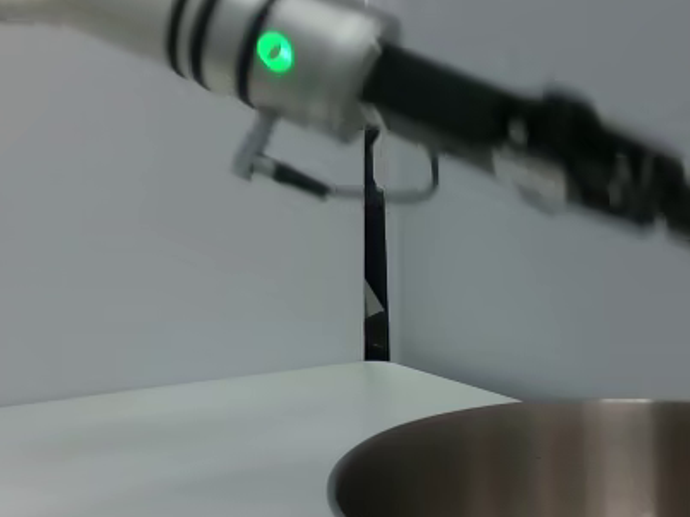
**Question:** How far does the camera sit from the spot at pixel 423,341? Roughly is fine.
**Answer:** 101 cm

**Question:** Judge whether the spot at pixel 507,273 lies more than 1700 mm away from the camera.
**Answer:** No

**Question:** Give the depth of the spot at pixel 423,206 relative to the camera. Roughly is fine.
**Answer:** 99 cm

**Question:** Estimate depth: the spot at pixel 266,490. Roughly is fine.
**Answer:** 63 cm

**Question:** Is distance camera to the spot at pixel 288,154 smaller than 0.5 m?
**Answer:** No

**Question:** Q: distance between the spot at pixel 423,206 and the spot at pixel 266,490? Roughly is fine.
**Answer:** 43 cm

